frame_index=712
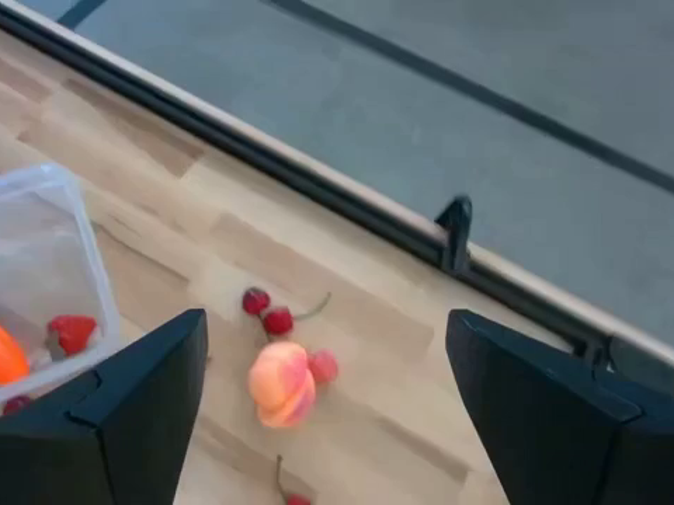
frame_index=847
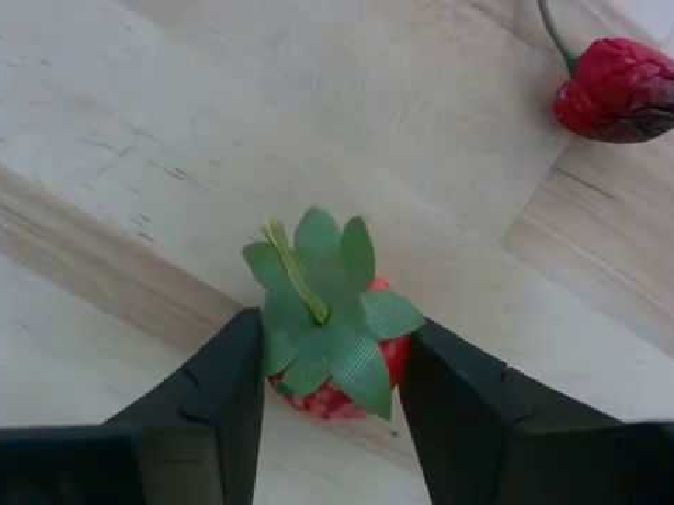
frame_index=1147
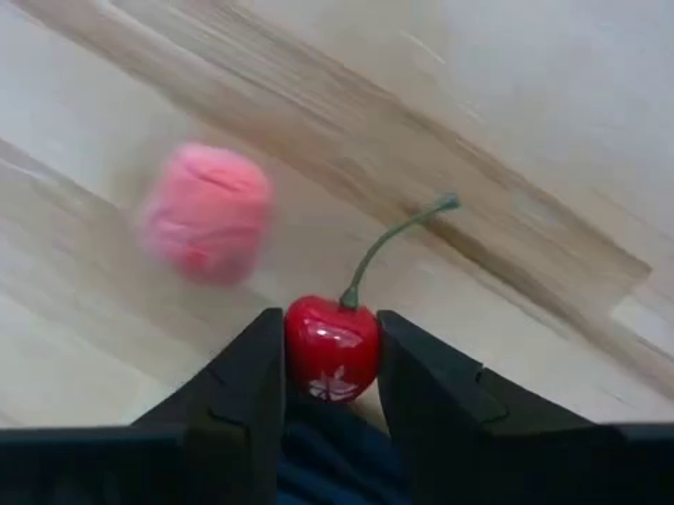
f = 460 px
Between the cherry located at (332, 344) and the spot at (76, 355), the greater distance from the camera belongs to the spot at (76, 355).
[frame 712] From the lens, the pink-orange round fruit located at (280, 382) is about 34 cm away.
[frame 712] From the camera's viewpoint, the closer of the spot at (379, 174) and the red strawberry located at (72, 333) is the red strawberry located at (72, 333).
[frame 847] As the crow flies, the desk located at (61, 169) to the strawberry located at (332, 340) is 7 cm.
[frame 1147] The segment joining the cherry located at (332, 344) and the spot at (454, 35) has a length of 7 cm.
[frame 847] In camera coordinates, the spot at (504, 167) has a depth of 11 cm.
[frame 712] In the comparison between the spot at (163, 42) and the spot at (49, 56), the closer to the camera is the spot at (49, 56).
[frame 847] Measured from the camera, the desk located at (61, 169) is 10 cm away.
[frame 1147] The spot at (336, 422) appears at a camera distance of 13 cm.
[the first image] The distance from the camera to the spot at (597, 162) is 178 cm.
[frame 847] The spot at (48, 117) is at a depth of 10 cm.
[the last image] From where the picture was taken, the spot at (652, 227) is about 12 cm away.
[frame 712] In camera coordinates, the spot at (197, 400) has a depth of 9 cm.
